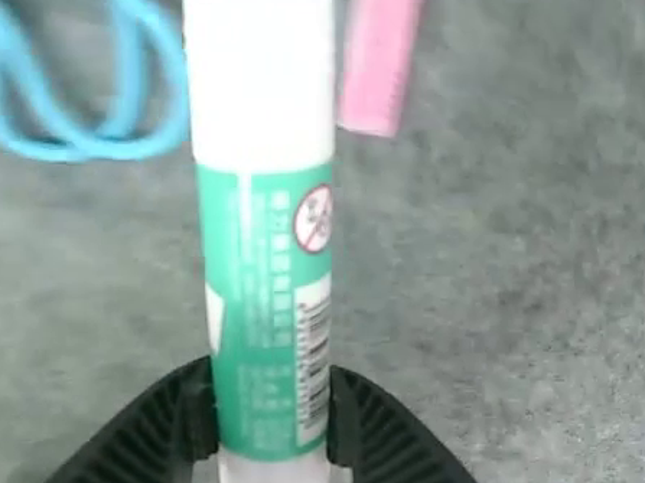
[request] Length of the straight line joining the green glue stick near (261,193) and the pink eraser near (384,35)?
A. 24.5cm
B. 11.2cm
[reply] B
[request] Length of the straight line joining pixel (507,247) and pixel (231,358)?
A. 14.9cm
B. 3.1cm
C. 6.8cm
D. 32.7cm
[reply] A
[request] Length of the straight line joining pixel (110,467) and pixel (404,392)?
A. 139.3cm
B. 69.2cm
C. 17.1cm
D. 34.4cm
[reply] C
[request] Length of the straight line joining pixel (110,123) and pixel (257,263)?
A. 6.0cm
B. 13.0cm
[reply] B
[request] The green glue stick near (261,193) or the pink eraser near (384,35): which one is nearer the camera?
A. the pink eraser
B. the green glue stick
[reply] B
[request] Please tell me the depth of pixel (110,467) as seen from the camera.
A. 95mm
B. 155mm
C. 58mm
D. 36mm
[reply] A
